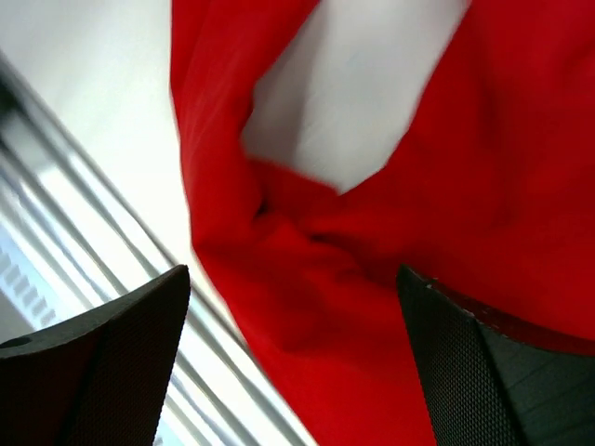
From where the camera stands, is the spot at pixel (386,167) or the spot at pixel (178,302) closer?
The spot at pixel (178,302).
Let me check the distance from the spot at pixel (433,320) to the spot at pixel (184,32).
Approximately 235 millimeters.
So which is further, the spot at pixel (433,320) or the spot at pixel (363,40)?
The spot at pixel (363,40).
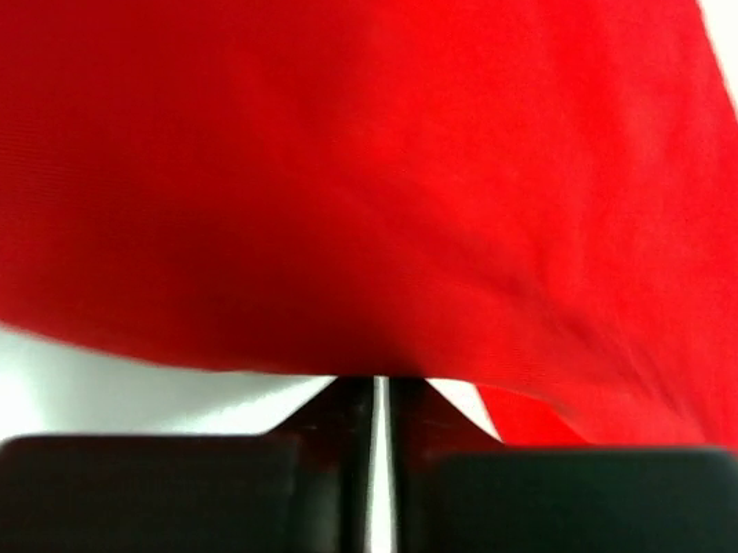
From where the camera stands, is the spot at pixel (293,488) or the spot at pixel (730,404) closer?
The spot at pixel (293,488).
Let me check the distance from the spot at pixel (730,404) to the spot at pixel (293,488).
Approximately 337 millimeters.
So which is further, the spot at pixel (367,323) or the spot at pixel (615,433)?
The spot at pixel (615,433).
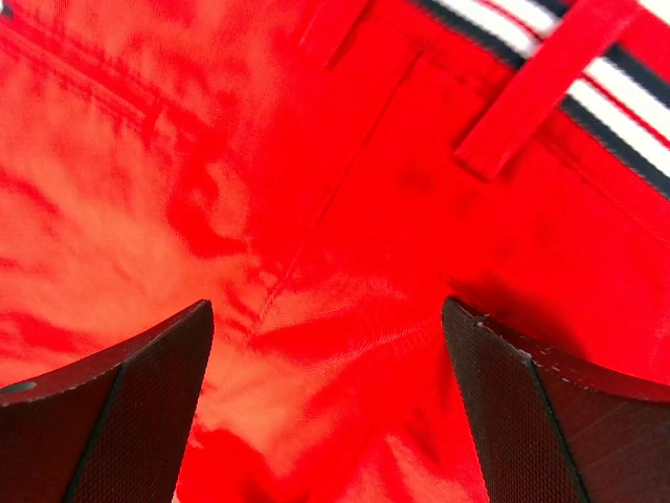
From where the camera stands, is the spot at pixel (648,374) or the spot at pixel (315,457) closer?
The spot at pixel (648,374).
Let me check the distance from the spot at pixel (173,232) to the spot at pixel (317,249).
Approximately 56 millimeters.
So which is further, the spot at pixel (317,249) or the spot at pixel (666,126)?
The spot at pixel (317,249).
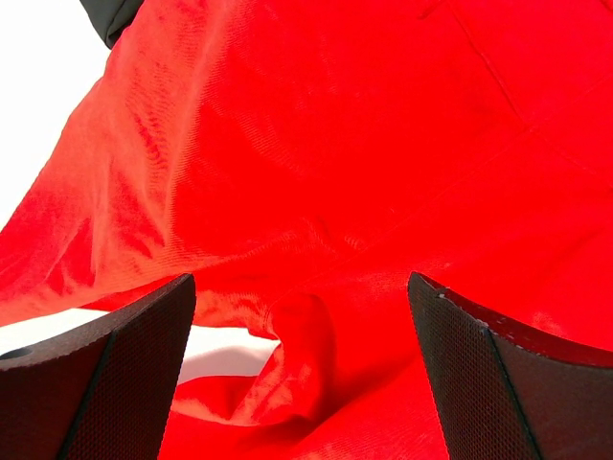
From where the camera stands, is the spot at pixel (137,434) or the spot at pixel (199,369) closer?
The spot at pixel (137,434).
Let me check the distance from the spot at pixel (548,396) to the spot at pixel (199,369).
Approximately 273 millimeters.
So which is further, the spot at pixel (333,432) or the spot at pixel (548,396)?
The spot at pixel (333,432).
